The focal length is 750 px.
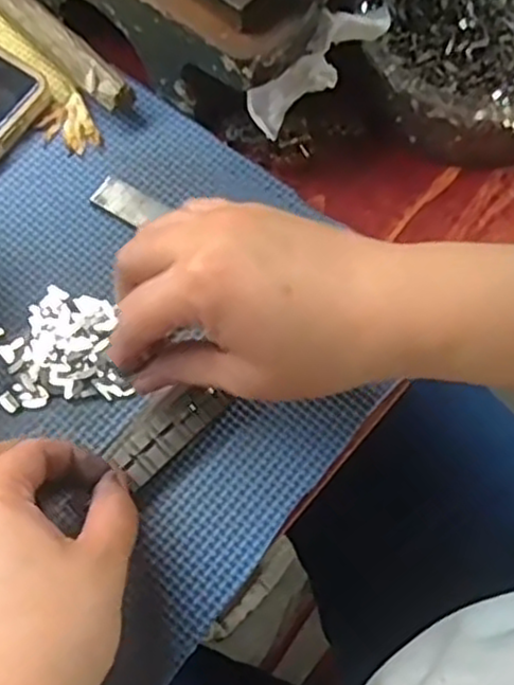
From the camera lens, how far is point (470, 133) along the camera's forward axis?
39.5 cm

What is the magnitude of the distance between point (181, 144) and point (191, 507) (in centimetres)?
19.5

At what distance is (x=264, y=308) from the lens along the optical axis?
0.265 meters

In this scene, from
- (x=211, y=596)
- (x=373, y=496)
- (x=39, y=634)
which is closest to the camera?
(x=39, y=634)

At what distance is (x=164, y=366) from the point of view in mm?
312

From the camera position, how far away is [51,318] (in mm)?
358

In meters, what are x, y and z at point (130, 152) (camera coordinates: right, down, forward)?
(-0.067, -0.100, 0.404)

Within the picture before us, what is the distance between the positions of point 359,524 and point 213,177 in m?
0.239

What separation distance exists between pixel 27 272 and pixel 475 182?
0.241 metres

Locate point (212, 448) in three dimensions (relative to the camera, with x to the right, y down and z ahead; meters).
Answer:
(-0.021, 0.049, 0.344)

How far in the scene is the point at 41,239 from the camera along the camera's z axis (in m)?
0.382

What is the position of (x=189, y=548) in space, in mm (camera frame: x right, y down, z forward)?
(-30, 92, 326)

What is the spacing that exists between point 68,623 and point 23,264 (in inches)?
7.80

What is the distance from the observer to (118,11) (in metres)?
0.384

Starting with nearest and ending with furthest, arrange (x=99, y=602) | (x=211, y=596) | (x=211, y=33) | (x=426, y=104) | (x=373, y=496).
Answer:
1. (x=99, y=602)
2. (x=211, y=596)
3. (x=211, y=33)
4. (x=426, y=104)
5. (x=373, y=496)

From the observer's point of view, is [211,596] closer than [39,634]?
No

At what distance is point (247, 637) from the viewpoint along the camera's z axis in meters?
1.013

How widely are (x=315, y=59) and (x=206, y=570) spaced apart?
0.841 feet

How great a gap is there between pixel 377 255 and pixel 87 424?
0.154 metres

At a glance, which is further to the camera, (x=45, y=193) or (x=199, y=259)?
(x=45, y=193)

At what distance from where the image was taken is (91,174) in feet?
1.302

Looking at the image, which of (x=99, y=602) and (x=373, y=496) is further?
(x=373, y=496)

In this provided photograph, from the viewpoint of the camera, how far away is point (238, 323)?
0.880ft
